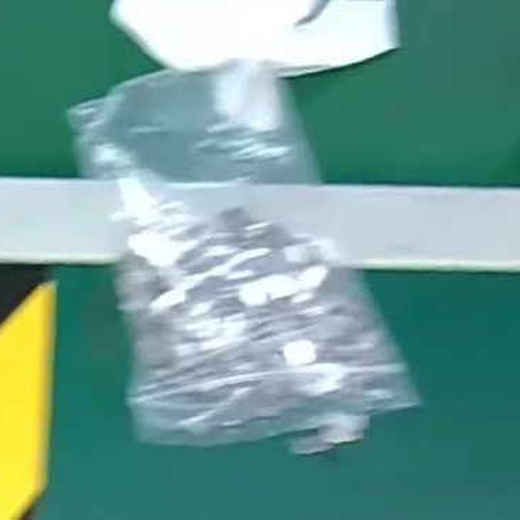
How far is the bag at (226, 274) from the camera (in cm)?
32.4
